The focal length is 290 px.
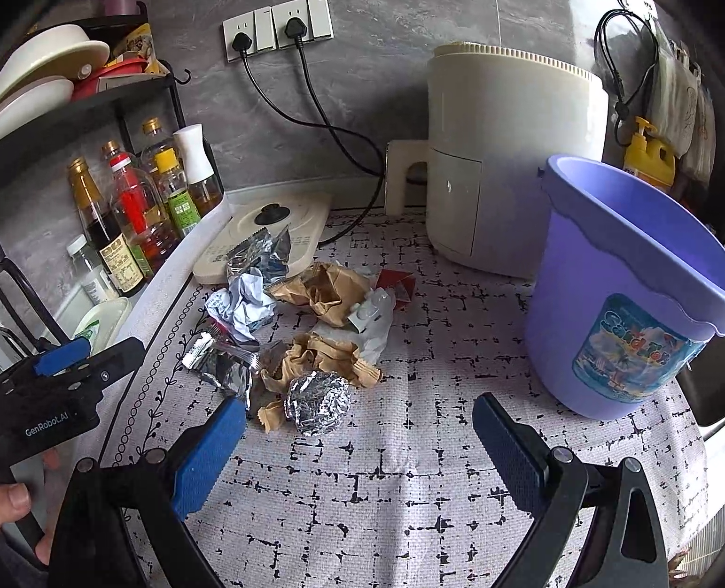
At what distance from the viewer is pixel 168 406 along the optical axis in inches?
8.60

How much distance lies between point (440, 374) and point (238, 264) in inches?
9.58

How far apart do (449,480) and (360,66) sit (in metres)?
0.516

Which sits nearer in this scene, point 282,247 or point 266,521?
point 266,521

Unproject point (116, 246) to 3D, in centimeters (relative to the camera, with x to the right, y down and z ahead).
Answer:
(-37.3, -8.2, 31.8)

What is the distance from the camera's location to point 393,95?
373 mm

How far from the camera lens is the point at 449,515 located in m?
0.142

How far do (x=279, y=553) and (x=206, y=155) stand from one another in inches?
21.72

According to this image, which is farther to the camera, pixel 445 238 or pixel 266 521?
pixel 445 238

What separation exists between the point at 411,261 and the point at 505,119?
0.659ft

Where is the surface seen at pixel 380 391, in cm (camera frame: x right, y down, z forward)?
(1.4, 7.7, 22.1)

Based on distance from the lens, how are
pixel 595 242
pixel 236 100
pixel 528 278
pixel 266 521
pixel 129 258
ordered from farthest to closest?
pixel 236 100
pixel 129 258
pixel 528 278
pixel 266 521
pixel 595 242

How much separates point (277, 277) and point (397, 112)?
32.3 centimetres

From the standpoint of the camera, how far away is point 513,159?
0.218 m

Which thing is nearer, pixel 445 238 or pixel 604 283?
pixel 604 283

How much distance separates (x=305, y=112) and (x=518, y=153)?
1.120 feet

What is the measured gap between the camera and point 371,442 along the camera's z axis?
0.623ft

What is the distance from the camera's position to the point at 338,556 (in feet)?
0.414

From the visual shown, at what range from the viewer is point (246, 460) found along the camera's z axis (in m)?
0.182

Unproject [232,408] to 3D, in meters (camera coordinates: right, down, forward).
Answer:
(-0.050, 0.043, 0.096)

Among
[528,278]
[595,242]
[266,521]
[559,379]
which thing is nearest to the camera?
[595,242]

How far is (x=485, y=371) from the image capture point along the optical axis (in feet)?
0.743

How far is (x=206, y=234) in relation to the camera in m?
0.434
